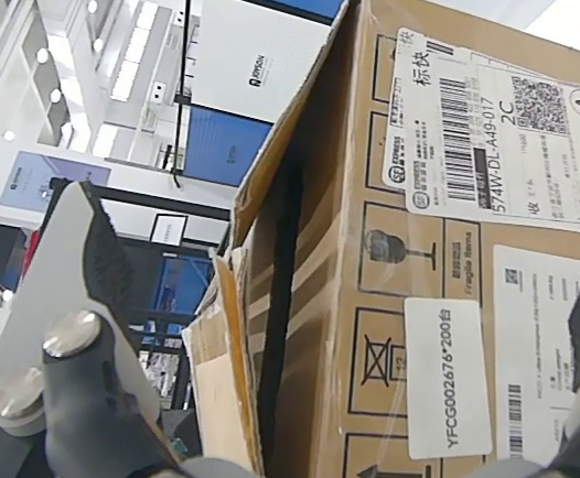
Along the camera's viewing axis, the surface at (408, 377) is 184mm out.
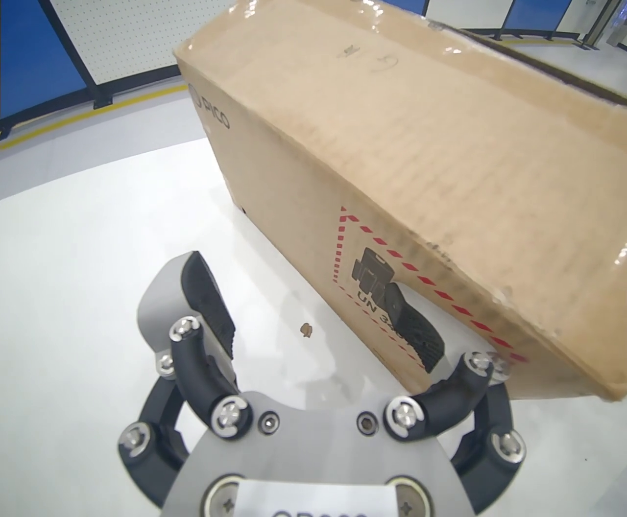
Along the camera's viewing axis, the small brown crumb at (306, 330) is 226mm out.
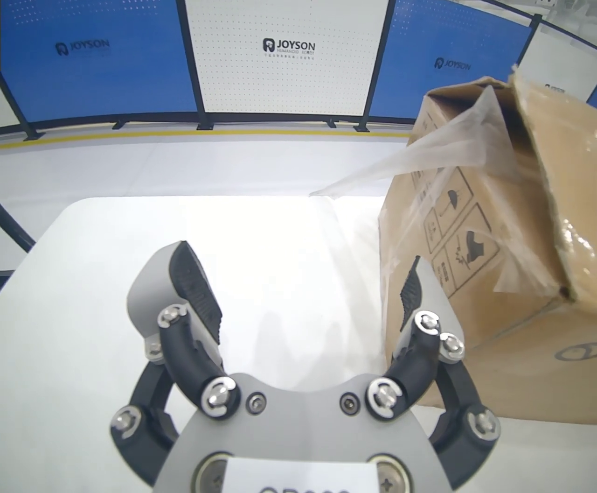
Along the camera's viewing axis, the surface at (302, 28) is 1558mm out.
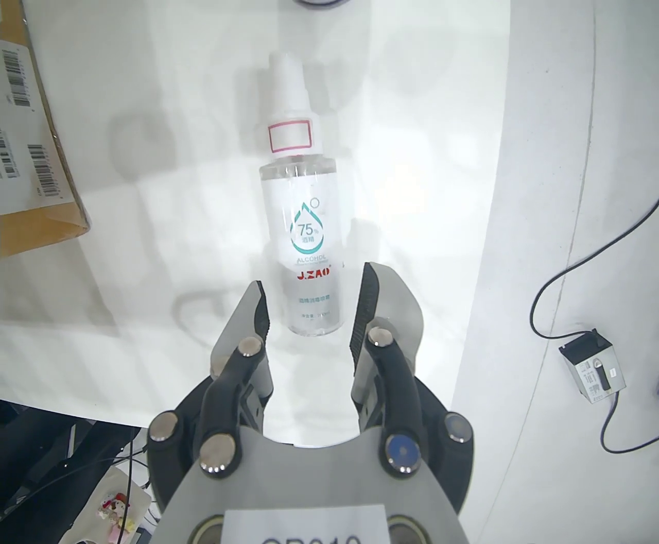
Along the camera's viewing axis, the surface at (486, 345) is 816mm out.
